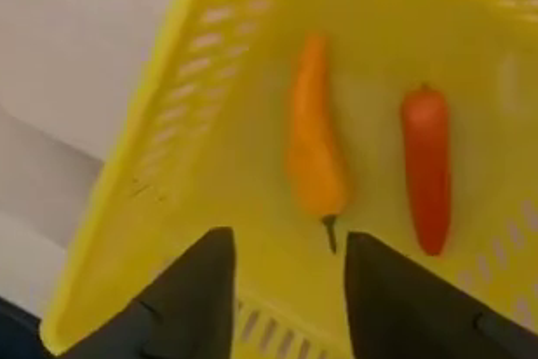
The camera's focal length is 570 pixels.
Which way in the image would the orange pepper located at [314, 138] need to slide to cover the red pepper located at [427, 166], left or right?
Right.
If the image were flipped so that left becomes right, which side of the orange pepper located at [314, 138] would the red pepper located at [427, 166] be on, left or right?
Left.
